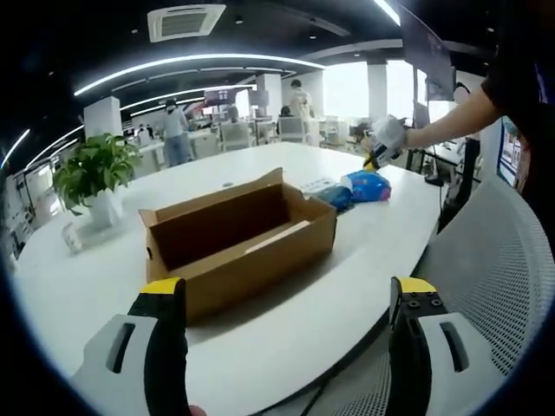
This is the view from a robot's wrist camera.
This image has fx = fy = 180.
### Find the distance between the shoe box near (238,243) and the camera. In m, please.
0.353 meters

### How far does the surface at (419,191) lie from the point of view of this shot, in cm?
52.7 centimeters

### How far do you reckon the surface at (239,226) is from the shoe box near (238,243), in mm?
33 millimeters

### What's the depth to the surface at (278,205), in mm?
401 millimeters

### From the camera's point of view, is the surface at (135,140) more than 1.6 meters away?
yep

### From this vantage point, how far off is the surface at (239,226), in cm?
35.8 centimeters

